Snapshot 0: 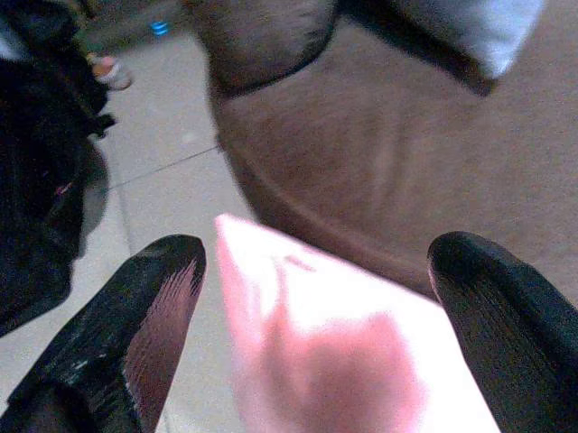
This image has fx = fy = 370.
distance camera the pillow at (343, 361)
about 10.5 inches
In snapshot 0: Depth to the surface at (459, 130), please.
about 11.1 inches
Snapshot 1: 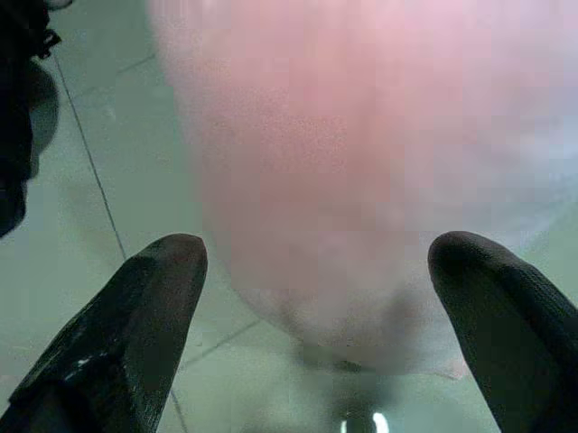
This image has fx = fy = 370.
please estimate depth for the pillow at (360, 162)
about 6.5 inches
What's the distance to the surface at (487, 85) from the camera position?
about 5.3 inches
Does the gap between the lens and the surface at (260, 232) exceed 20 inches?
no
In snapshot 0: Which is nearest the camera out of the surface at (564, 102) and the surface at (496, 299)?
the surface at (496, 299)
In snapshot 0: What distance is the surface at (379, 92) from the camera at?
about 12.5 inches
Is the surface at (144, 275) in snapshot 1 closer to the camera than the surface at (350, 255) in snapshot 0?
yes
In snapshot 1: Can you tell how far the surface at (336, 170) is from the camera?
about 6.8 inches
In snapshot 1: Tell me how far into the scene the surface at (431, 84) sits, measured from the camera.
about 5.6 inches
